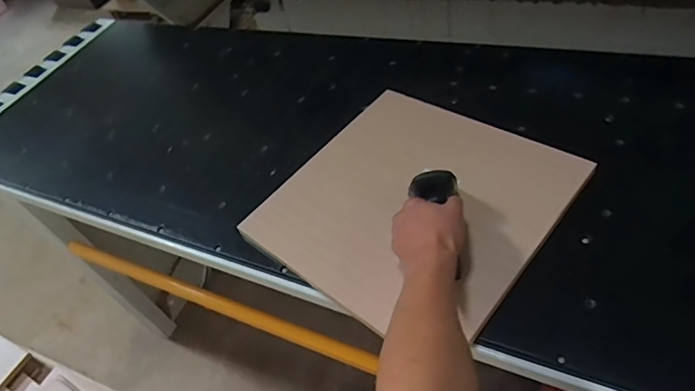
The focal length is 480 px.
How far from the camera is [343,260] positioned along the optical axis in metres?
0.659

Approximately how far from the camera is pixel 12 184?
3.243ft

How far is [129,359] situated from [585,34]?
5.907 ft

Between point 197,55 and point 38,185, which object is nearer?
point 38,185

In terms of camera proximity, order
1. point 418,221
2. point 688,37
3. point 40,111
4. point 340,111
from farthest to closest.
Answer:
point 40,111 → point 688,37 → point 340,111 → point 418,221

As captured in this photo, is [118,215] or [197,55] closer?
[118,215]

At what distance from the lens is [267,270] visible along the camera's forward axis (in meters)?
0.707

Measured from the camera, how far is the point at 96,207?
87.5 cm

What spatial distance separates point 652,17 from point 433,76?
495mm

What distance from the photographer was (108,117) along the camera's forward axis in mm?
1105

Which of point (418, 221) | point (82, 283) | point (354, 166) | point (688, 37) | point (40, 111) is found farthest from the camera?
point (82, 283)

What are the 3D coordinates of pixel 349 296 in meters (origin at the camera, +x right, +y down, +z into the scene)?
(0.003, 0.130, 0.616)

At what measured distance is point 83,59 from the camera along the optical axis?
1.346 m

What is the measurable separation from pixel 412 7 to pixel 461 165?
28.83 inches

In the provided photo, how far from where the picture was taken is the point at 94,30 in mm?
1441

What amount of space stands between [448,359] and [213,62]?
3.157 feet

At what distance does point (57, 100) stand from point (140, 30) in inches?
14.31

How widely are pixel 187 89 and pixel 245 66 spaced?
0.147 m

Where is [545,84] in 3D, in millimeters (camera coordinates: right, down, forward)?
(345, -193, 835)

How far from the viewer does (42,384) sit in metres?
1.325

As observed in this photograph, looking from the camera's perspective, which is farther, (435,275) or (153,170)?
(153,170)

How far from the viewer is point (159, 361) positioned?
68.21 inches

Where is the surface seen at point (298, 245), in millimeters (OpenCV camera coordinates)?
(-70, 73, 691)
